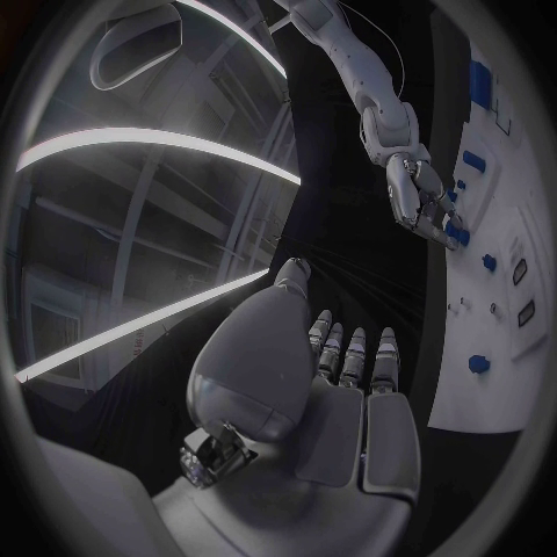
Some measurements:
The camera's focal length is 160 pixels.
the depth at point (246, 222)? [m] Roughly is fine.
about 2.16 meters
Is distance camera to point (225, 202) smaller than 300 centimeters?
yes
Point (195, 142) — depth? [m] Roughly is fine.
about 1.10 meters
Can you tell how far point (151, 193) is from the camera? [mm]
about 1364 millimeters
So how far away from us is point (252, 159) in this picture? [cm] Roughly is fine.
about 151 centimeters
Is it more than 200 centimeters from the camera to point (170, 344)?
no
